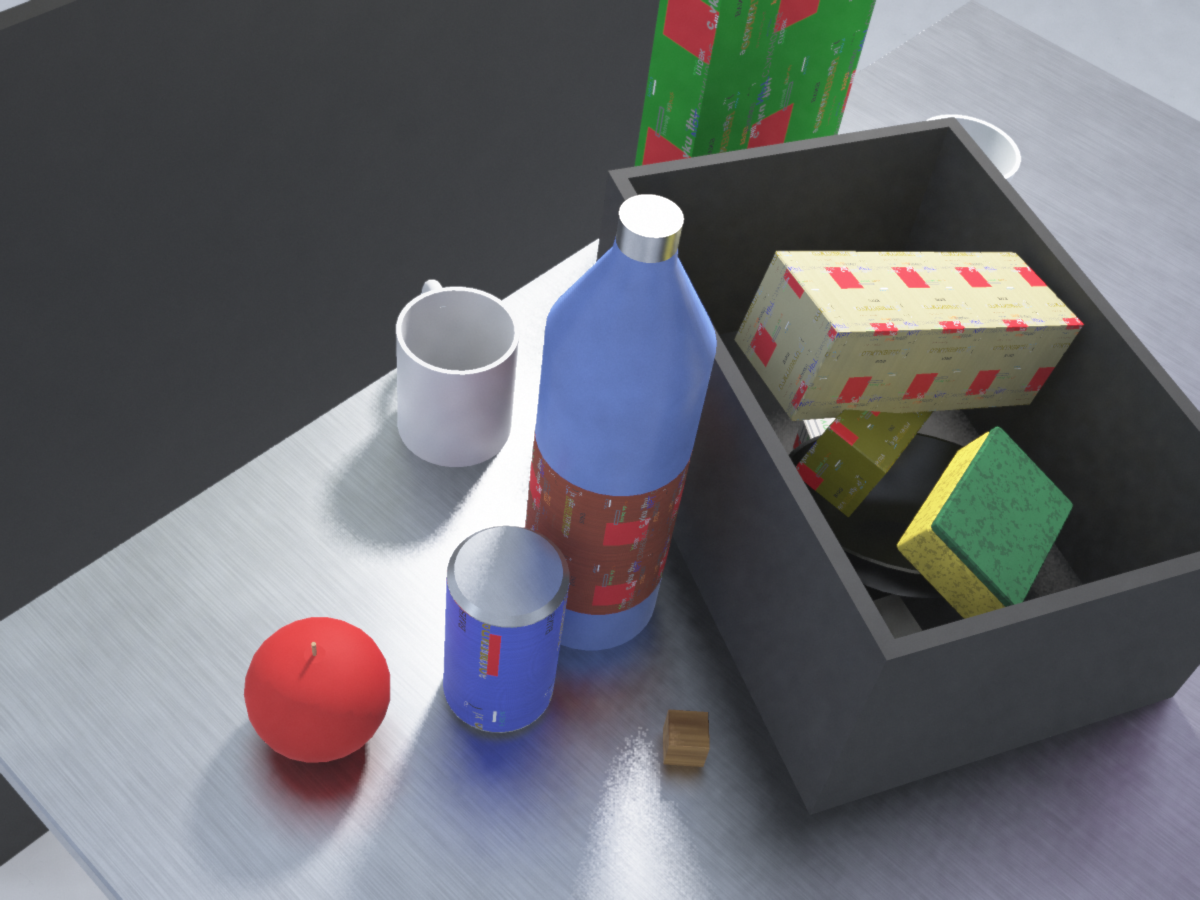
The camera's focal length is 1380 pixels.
The box @ (903, 331) is at a depth of 30.7 in.
The bottle @ (619, 423) is at a depth of 27.1 in.
The cube @ (686, 738) is at a depth of 31.2 in.
Pixel (28, 265) is at a depth of 45.1 in.
The sponge @ (986, 526) is at a depth of 29.2 in.
Pixel (533, 76) is at a depth of 60.0 in.
Of pixel (787, 3) and pixel (455, 614), the more remote from the camera is pixel (787, 3).
